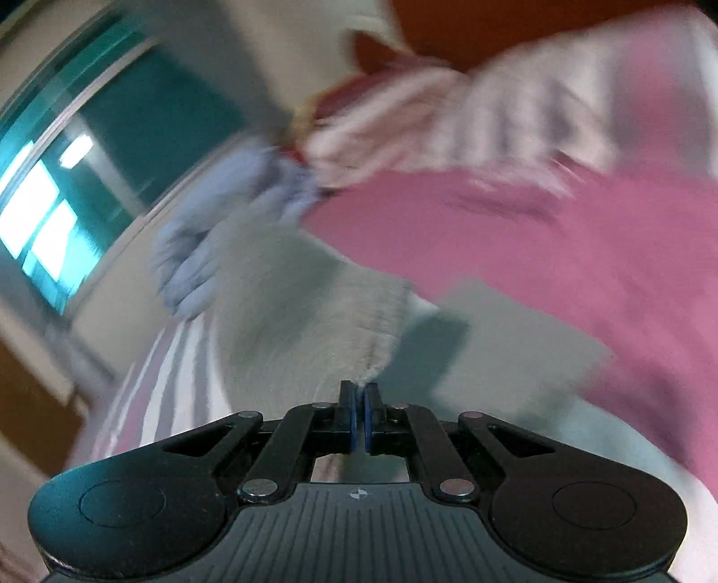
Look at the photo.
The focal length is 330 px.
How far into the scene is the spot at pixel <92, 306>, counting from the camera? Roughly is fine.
1.40 m
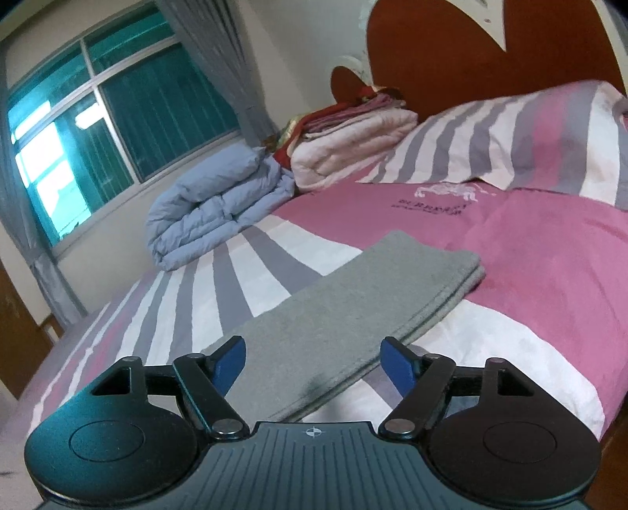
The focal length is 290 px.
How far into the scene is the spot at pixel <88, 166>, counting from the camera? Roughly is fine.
1.38 m
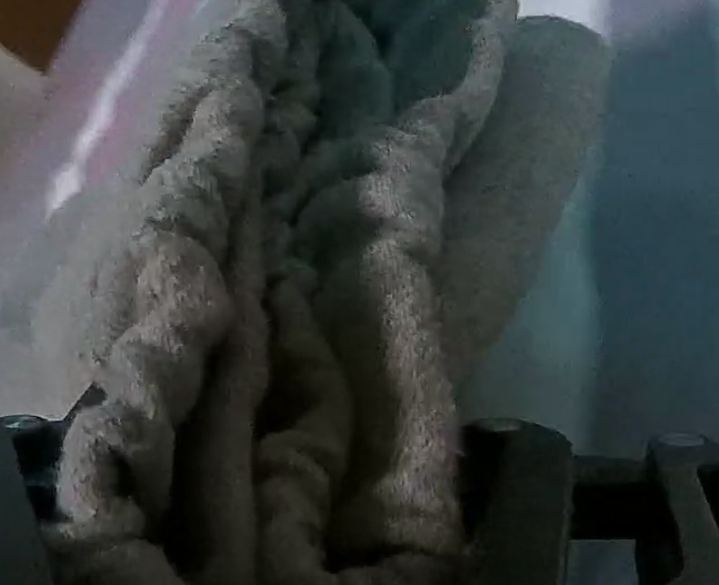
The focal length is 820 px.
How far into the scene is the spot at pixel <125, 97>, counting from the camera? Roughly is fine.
0.68 m
